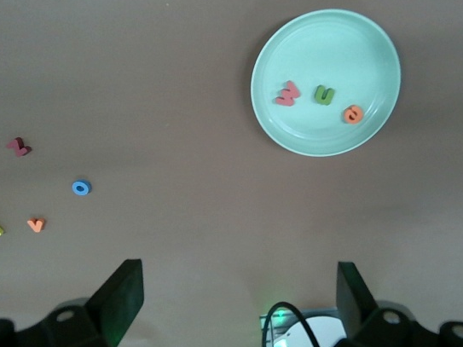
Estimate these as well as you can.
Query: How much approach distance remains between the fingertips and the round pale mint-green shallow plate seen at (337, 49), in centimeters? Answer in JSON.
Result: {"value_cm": 29.1}
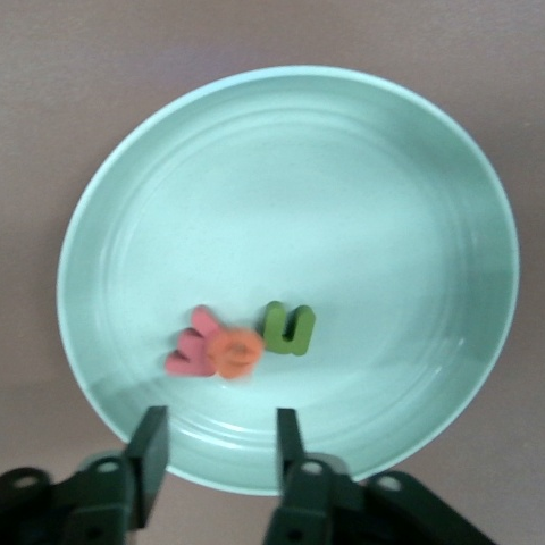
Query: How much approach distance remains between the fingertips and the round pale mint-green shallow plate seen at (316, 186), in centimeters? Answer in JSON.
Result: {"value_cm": 4.1}
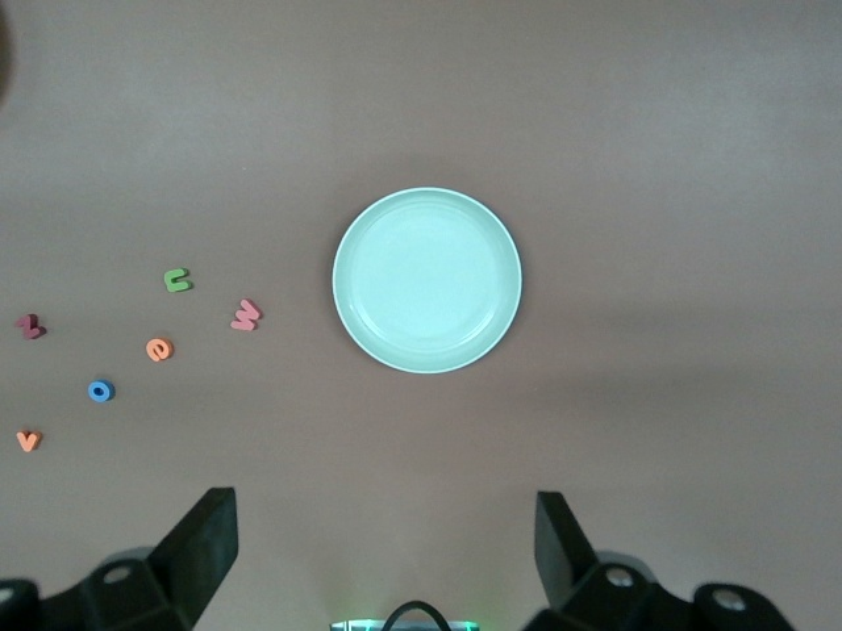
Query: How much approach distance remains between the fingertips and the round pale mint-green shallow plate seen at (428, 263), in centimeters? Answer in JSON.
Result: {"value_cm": 40.0}
